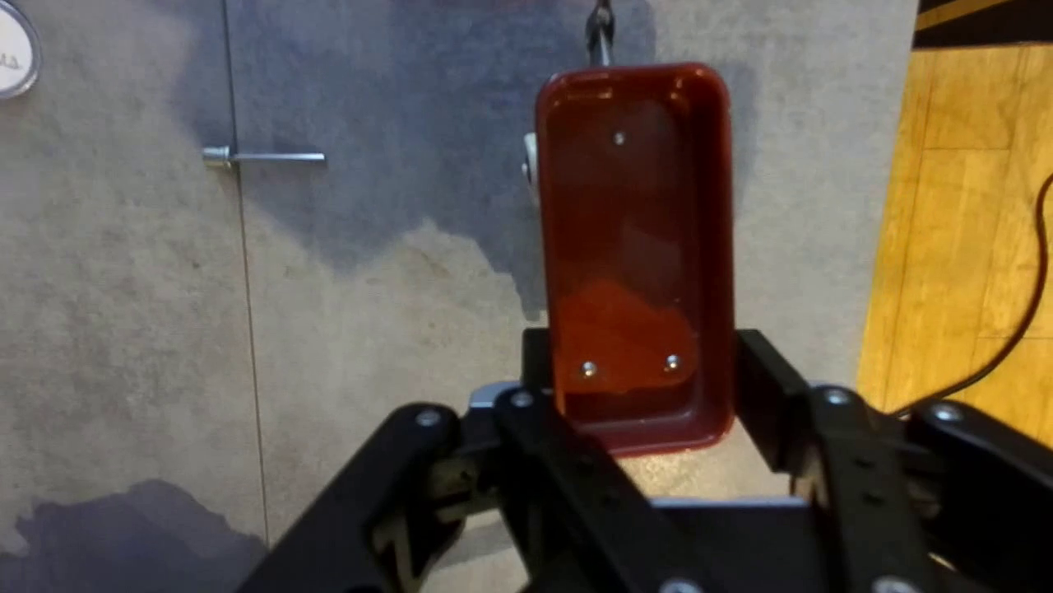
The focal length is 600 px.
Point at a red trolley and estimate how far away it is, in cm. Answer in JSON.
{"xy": [637, 247], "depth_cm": 16.3}
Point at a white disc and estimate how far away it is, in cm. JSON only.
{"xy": [13, 51], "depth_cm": 19.3}
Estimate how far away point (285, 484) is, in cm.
23.1
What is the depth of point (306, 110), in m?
0.200
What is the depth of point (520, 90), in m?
0.199
